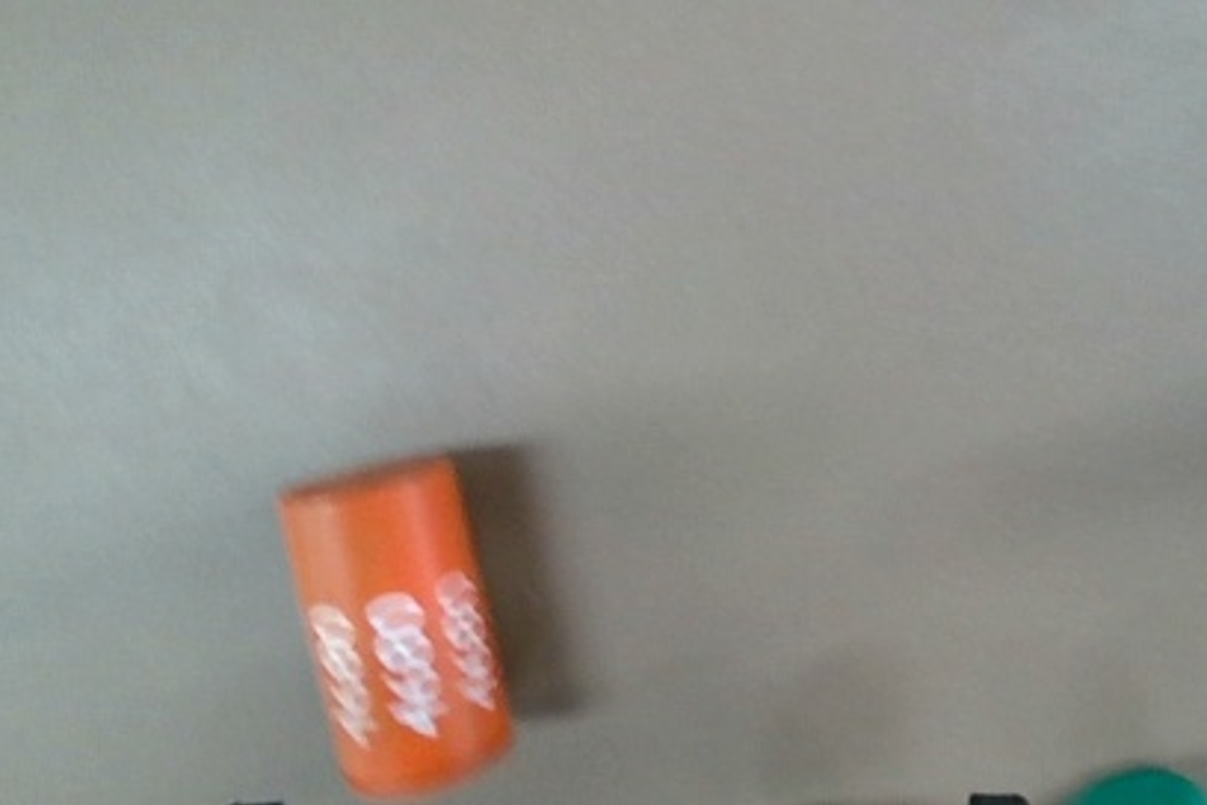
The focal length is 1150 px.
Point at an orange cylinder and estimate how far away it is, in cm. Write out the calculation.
Pixel: (380, 540)
Opposite edges: (313, 651), (486, 611)
Size in the image = sqrt((486 - 313)^2 + (651 - 611)^2) = 178 px
Physical size: about 4.4 cm
Depth = focal length * physical size / size in the image = 1150 * 4.4 / 178 = 28.4 cm
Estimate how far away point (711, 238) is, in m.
0.296
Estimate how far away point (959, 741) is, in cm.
30.8
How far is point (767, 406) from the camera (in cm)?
30.1
